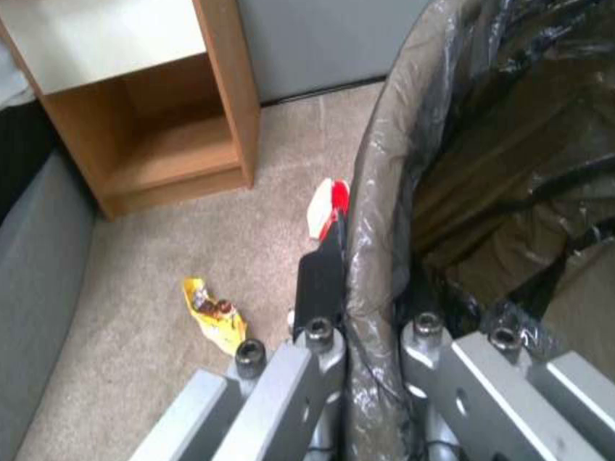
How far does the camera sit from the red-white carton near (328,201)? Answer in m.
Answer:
Close to 0.735 metres.
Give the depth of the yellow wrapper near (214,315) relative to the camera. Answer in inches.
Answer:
26.0 inches from the camera.
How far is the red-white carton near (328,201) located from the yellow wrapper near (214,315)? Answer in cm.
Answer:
roughly 27.9 centimetres
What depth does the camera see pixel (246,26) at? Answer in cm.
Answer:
Depth: 99.1 centimetres.
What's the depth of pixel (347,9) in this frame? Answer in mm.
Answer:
Somewhere near 966 millimetres.
